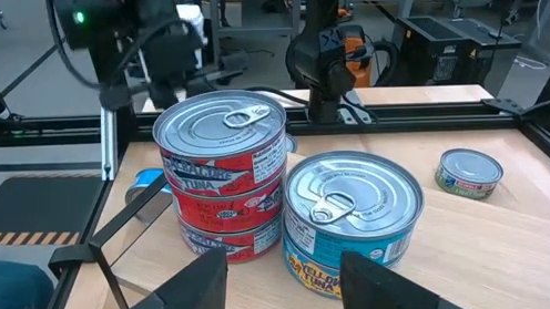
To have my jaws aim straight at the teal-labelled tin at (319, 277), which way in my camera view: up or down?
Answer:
Down.
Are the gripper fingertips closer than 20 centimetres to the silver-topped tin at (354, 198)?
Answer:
Yes.
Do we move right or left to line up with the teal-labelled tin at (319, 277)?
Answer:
Right.
